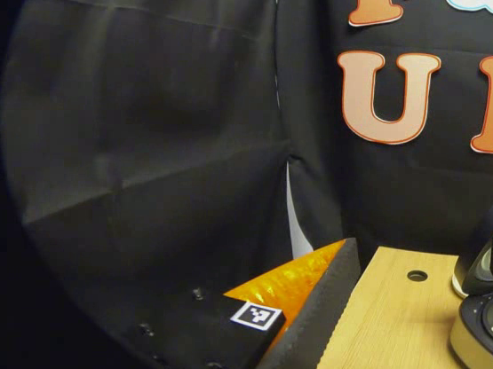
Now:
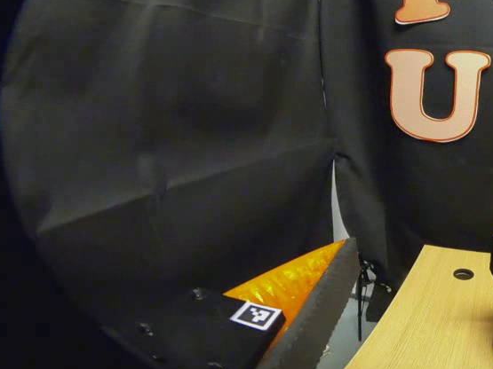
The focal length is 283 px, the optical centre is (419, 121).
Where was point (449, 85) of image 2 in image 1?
[399, 87]
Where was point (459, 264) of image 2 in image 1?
[413, 266]
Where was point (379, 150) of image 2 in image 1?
[333, 152]
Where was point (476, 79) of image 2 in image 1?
[426, 81]
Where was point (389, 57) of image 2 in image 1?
[341, 59]
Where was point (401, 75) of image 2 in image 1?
[352, 77]
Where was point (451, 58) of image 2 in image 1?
[402, 61]
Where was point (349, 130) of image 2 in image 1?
[302, 132]
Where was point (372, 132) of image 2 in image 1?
[326, 134]
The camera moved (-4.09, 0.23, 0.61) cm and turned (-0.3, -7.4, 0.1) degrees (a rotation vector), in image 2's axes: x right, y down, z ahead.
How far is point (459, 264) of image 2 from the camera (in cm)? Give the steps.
Match in image 1: (413, 266)
Lens distortion: too large to triangulate
Depth by eye ≈ 73.3 cm
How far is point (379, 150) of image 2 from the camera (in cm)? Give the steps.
Match in image 1: (333, 152)
Lens distortion: too large to triangulate
Depth by eye ≈ 100.8 cm
